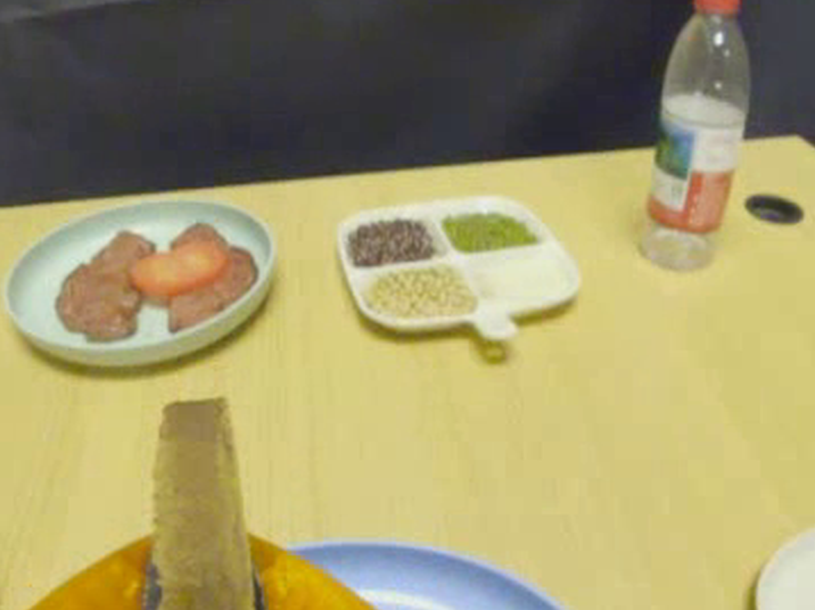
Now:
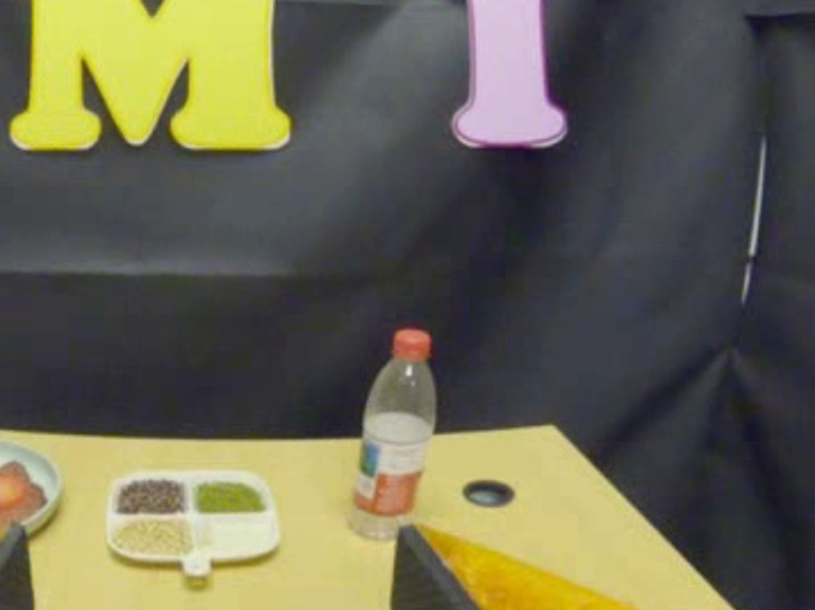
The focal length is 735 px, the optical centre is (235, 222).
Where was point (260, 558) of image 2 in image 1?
[564, 307]
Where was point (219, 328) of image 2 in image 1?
[414, 44]
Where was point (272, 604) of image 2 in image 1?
[600, 372]
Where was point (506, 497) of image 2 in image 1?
[794, 214]
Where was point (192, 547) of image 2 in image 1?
[475, 300]
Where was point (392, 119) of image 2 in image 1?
out of view
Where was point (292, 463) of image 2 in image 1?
[540, 185]
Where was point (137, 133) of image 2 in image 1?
out of view
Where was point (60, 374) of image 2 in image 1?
[227, 121]
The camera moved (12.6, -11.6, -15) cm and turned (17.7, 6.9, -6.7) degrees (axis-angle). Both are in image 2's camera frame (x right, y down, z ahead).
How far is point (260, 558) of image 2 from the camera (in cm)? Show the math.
Match in image 1: (564, 307)
Lens distortion: too large to triangulate
Estimated depth ≈ 58.2 cm
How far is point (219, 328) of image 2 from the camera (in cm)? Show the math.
Match in image 1: (414, 44)
Lens distortion: too large to triangulate
Estimated depth ≈ 92.9 cm
